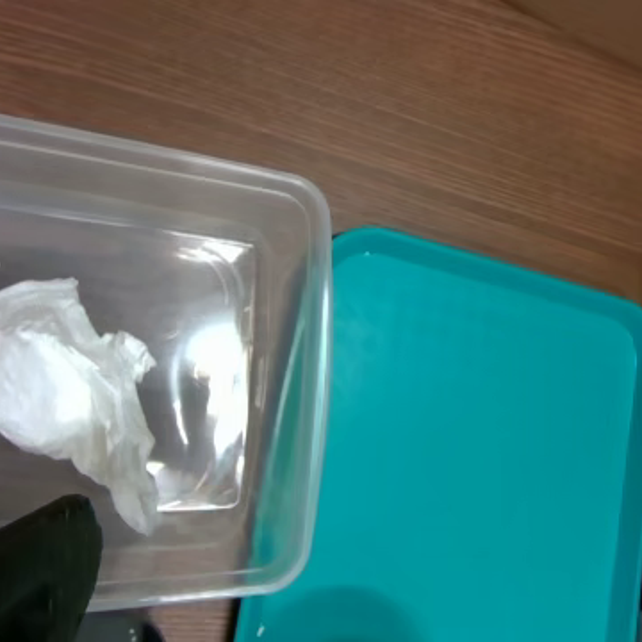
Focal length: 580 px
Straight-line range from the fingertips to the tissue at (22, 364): 8.9 in.
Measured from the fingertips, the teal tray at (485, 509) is 13.2 in away.
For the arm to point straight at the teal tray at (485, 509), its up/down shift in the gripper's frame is 8.9 in down.
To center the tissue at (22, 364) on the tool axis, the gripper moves 6.3 in left and 2.3 in down.
